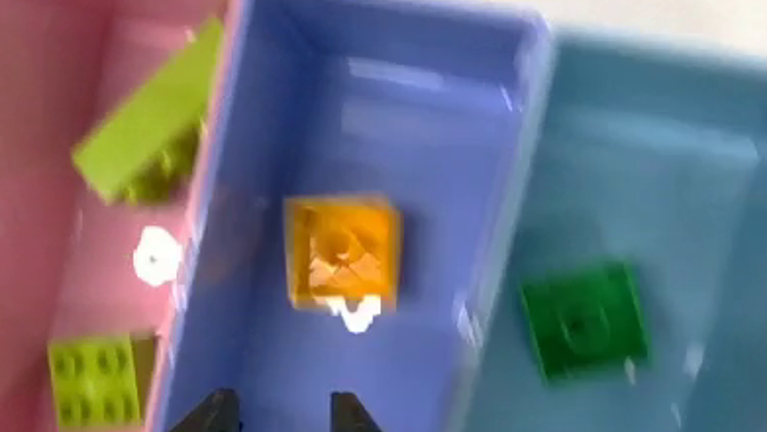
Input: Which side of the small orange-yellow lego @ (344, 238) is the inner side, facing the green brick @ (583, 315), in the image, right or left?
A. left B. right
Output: B.
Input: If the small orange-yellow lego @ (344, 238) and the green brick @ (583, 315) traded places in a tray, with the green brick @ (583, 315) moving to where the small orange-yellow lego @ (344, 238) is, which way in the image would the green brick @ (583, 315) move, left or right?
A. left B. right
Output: A.
